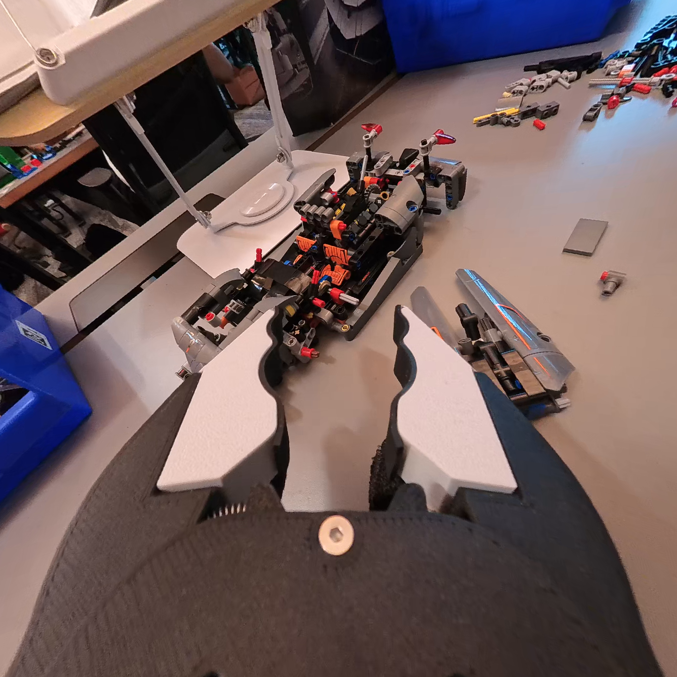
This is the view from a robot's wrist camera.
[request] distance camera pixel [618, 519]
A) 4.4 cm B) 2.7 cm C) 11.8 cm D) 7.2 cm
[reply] C
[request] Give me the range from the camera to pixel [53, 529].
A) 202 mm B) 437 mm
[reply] A
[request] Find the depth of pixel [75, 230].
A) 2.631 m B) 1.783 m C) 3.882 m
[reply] A
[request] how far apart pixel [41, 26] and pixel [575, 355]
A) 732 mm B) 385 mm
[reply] B
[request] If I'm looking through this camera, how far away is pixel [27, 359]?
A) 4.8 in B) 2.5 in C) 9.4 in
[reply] C
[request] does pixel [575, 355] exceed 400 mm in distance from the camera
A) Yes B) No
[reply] B
